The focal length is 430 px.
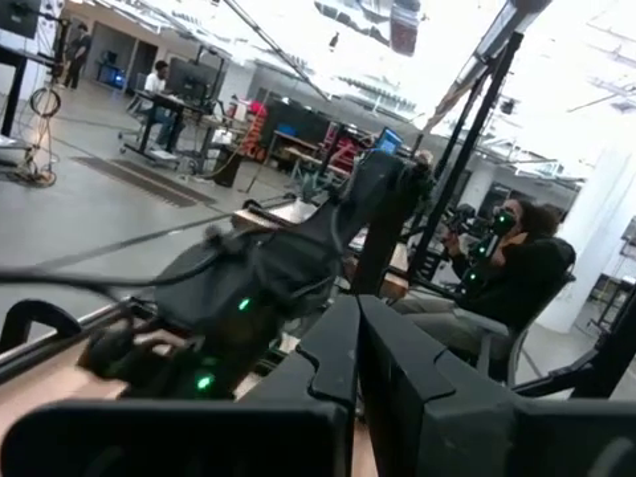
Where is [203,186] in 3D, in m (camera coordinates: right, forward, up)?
(-1.486, 5.594, 0.678)

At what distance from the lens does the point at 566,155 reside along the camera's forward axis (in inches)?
188.56

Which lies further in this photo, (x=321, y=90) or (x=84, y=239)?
(x=321, y=90)

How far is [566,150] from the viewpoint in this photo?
478.0 centimetres

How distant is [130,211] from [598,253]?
4728mm

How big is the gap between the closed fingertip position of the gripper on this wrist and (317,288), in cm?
24.1

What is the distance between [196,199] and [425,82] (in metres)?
3.000

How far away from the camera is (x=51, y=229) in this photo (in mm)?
2956

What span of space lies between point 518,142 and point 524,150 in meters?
0.113

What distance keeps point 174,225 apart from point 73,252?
1217 mm

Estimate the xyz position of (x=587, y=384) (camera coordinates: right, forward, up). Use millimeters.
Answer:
(405, 631, -220)

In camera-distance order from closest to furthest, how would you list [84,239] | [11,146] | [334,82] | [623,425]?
1. [623,425]
2. [84,239]
3. [11,146]
4. [334,82]

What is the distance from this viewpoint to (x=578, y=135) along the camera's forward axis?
4722 millimetres

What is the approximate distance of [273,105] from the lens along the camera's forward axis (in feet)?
18.093

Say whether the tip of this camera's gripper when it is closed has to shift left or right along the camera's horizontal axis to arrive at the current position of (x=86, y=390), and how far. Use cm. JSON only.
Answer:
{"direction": "left", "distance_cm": 30.8}

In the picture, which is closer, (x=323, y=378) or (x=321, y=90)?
(x=323, y=378)

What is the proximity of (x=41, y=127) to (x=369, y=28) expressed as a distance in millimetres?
3563

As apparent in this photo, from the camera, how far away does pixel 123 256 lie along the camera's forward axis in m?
3.013

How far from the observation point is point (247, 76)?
219.44 inches

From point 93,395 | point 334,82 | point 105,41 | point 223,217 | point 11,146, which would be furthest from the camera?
point 105,41

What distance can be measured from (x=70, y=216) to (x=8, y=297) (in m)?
1.319

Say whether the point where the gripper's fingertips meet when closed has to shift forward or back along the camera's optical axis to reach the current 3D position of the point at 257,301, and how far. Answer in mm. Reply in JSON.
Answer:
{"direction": "forward", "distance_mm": 223}

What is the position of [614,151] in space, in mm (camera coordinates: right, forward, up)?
(3090, 4392, 906)

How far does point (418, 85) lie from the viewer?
197.95 inches

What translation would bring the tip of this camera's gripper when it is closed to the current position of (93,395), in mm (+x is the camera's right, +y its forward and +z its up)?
(-297, 435, -180)

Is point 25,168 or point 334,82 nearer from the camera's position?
point 25,168

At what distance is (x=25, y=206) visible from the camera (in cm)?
317.3
